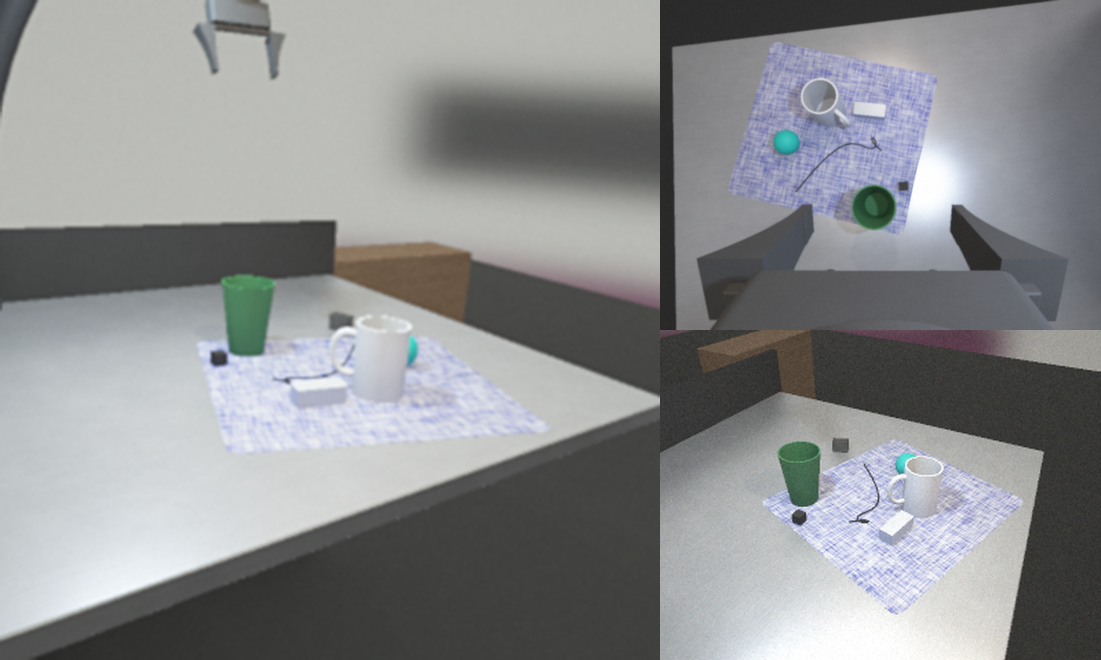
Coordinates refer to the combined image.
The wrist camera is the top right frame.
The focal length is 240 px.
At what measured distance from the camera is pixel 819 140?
0.578 metres

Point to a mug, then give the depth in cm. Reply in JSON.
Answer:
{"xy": [822, 101], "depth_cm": 58.3}

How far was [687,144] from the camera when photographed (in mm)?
586

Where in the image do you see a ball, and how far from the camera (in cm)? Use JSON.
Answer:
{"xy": [786, 142], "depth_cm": 52.4}

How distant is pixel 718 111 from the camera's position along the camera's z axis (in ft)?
1.946

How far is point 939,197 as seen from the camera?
55.6 centimetres

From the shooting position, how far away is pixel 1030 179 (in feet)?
1.823

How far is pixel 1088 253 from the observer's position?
53.5cm

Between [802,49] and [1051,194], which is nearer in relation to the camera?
[1051,194]

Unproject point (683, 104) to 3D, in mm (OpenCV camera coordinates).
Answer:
(-483, -149, 597)

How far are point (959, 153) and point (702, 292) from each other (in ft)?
2.182

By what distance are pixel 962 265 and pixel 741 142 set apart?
0.587 meters

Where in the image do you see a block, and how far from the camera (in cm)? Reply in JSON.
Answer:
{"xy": [903, 185], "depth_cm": 54.1}

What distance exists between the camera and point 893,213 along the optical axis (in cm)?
44.3

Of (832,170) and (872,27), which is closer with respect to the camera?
(832,170)

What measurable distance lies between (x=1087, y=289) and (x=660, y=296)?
1.909 m

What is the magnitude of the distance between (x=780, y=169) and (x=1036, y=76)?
0.648 m

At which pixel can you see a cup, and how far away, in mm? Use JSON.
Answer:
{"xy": [873, 207], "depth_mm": 553}

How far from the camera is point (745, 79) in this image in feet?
1.971

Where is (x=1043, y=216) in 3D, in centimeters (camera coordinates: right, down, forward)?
(36.6, 11.7, 54.6)
